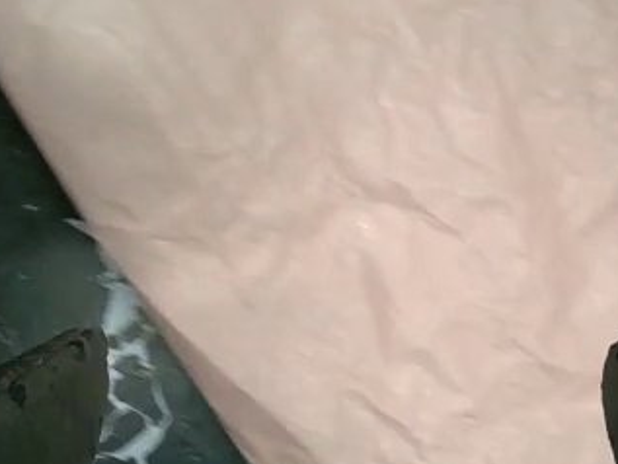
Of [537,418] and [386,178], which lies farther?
[537,418]

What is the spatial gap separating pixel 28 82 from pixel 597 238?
180mm

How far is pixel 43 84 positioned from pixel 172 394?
10.8 centimetres

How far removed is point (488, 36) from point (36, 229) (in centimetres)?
14.5

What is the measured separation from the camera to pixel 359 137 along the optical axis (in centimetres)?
24.7

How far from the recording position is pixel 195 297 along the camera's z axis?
24.0 cm

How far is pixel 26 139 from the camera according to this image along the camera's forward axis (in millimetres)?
246

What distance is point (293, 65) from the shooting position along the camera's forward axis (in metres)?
0.237

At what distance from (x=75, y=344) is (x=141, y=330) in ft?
0.421

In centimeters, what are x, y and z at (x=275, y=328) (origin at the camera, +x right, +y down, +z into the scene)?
(-0.9, 2.8, 24.8)

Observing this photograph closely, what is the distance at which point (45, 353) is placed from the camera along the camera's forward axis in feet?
0.431

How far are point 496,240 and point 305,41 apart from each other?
87 mm

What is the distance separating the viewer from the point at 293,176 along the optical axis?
24.3cm

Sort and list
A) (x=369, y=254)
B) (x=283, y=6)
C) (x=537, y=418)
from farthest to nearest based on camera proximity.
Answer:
(x=537, y=418)
(x=369, y=254)
(x=283, y=6)

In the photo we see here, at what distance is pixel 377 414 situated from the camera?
260 millimetres

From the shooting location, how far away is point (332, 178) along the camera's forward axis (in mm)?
247

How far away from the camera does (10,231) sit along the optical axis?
0.818 feet

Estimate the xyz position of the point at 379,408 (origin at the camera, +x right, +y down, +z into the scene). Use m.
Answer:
(0.022, 0.055, 0.260)

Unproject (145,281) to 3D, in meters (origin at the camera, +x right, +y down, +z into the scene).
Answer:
(-0.045, 0.014, 0.236)

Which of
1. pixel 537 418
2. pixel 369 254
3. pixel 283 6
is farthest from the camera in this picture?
pixel 537 418

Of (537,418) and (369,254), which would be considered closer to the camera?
(369,254)

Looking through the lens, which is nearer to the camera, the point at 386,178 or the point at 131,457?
the point at 386,178

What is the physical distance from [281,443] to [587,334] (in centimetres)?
10.8
